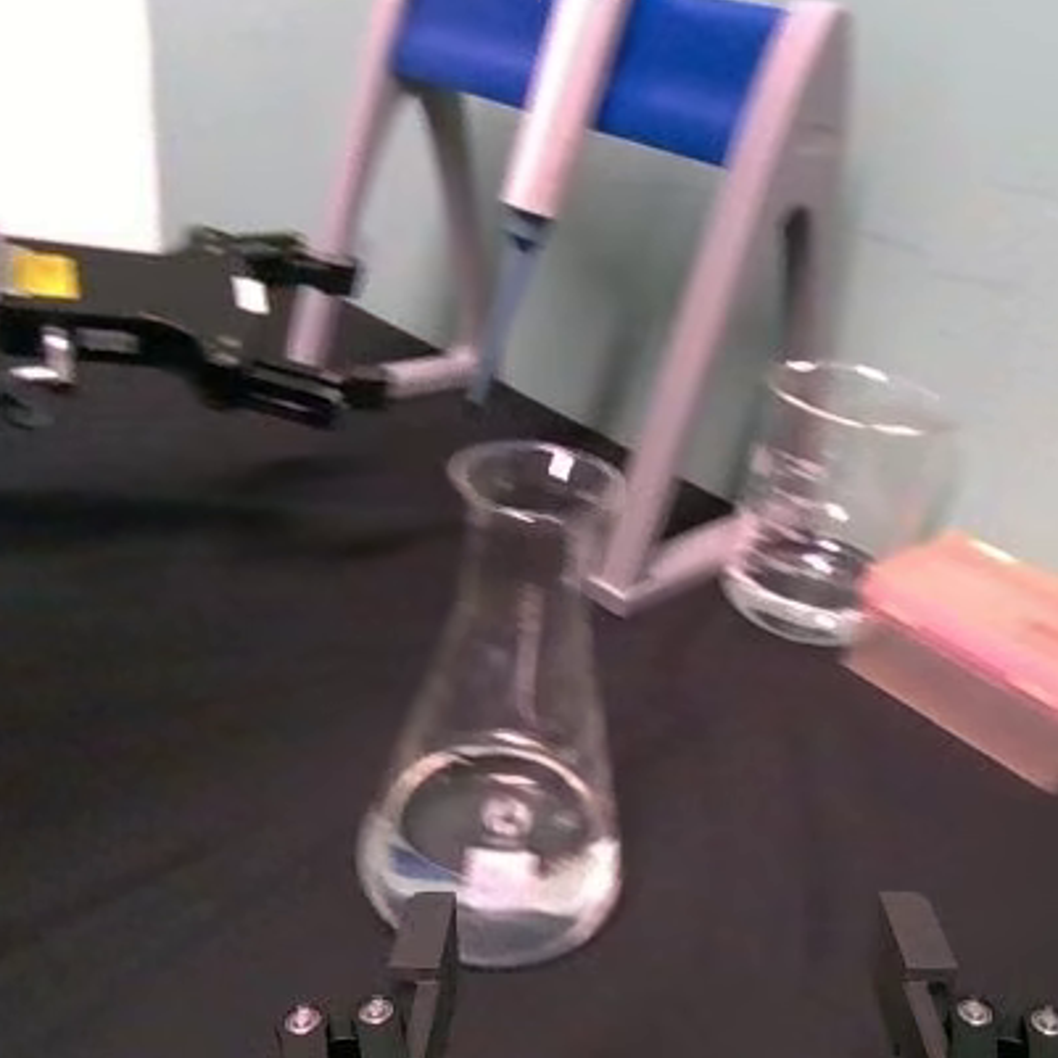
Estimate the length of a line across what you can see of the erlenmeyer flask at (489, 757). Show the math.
Physical span ≈ 15.7 cm
Endpoints: (489, 444), (489, 966)
Apparent span = 966 − 444 = 522 px
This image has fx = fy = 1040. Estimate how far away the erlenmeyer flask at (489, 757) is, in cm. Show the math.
Depth = focal length × physical span ÷ apparent span = 1040 × 15.7 ÷ 522 = 31.3 cm
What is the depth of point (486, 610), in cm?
28.3
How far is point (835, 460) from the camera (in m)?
0.464
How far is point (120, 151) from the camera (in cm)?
101.9
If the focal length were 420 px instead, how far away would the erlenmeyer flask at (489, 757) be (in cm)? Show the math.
Depth = focal length × physical span ÷ apparent span = 420 × 15.7 ÷ 522 = 12.6 cm
